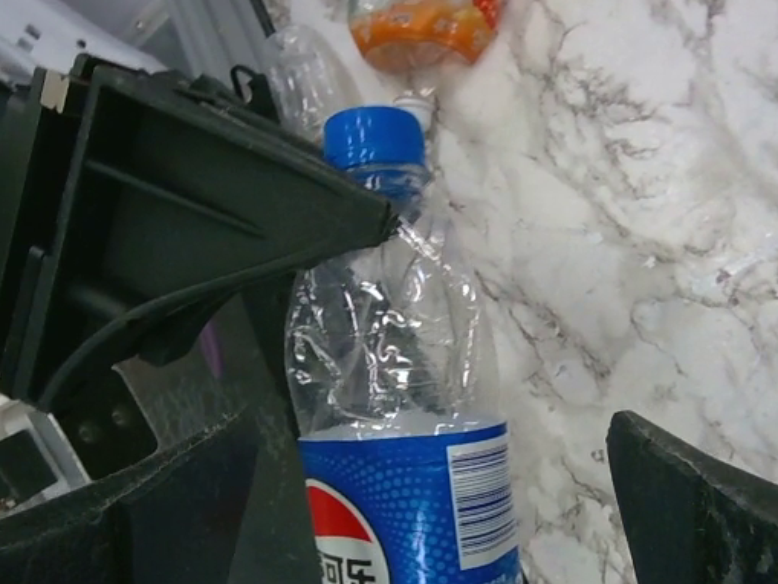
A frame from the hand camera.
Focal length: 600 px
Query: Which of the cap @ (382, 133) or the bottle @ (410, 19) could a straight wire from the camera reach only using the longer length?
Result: The bottle.
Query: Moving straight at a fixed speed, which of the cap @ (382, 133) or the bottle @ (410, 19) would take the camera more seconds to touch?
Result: The bottle.
